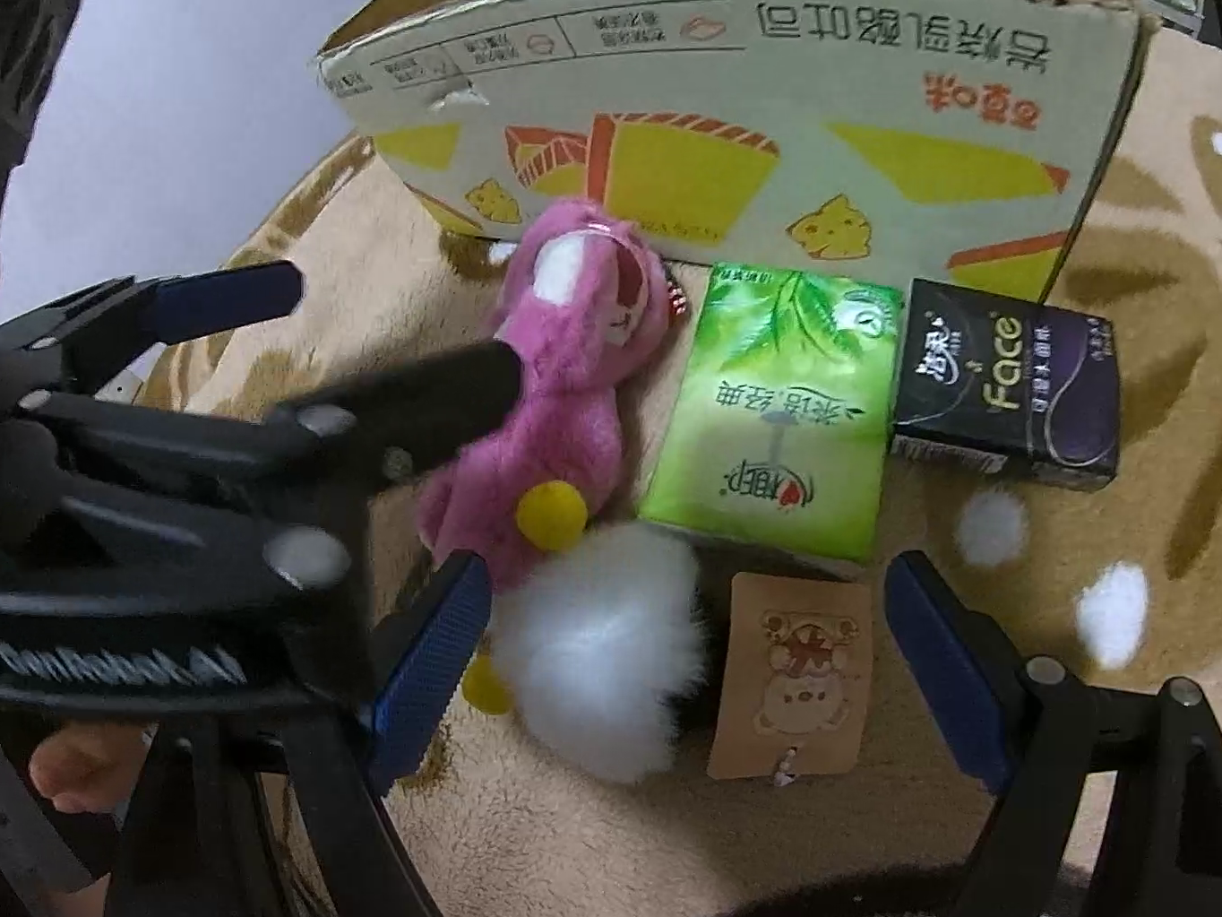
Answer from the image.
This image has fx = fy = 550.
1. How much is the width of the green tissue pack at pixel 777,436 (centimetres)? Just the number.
5.0
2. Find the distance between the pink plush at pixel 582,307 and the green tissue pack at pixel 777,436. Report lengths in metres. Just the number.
0.053
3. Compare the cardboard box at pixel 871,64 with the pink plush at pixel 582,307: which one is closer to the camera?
cardboard box
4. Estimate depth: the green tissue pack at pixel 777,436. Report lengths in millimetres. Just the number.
124
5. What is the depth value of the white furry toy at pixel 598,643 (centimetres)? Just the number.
10.6
